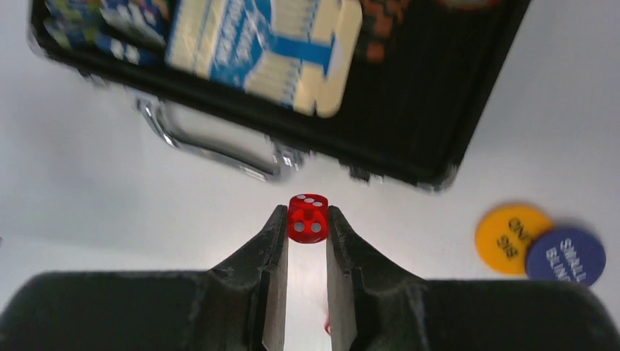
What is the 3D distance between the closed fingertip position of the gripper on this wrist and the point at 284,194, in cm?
8.4

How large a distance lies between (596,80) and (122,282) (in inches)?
9.81

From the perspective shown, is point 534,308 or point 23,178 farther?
point 23,178

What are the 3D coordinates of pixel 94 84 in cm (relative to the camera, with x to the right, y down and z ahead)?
(-17.0, -7.1, 24.3)

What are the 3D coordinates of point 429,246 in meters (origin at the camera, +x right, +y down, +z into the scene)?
(0.081, 0.049, 0.218)

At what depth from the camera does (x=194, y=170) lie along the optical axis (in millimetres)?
241

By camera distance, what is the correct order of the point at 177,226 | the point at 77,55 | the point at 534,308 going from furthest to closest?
1. the point at 177,226
2. the point at 77,55
3. the point at 534,308

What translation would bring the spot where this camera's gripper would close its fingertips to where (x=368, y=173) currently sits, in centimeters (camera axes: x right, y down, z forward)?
(3.4, -1.8, 3.3)

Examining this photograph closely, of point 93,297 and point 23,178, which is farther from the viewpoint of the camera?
point 23,178

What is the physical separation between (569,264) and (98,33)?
33.7cm

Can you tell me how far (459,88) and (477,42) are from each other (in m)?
0.027

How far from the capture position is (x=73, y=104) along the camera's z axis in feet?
0.819

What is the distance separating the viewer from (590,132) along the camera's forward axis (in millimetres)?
188

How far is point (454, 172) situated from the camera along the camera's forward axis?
0.174 meters

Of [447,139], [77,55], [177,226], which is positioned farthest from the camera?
[177,226]

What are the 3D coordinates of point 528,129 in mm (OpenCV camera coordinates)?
(134, -29, 194)

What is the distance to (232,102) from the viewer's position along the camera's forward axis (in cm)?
18.9

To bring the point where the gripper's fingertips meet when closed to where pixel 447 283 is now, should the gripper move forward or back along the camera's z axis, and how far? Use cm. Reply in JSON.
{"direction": "back", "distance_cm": 11.7}

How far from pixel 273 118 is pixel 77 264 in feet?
0.769

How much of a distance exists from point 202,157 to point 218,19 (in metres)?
0.098

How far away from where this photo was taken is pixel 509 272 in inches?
8.15

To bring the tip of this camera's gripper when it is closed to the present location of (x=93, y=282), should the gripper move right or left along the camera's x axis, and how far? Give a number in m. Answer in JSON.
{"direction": "left", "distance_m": 0.021}

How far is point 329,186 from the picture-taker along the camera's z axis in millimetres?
224

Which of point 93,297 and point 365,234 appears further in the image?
point 365,234

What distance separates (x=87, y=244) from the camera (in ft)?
0.885

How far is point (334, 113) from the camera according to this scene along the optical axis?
0.179 metres

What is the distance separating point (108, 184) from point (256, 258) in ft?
0.754
